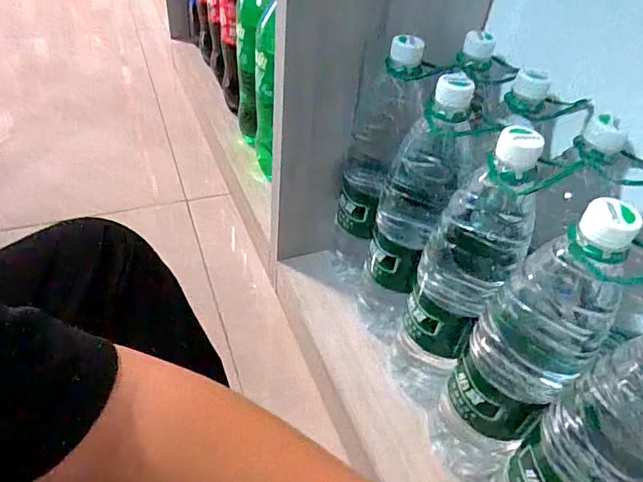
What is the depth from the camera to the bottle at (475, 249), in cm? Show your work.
Opposite edges: (542, 137), (395, 380)
True span parallel to the image plane ≈ 27.7 cm
Span in pixels = √((542 − 395)² + (380 − 137)²) = 284 px
Focal length ≈ 480 px
Depth = focal length × true span / span in pixels = 480 × 27.7 / 284 = 46.8 cm
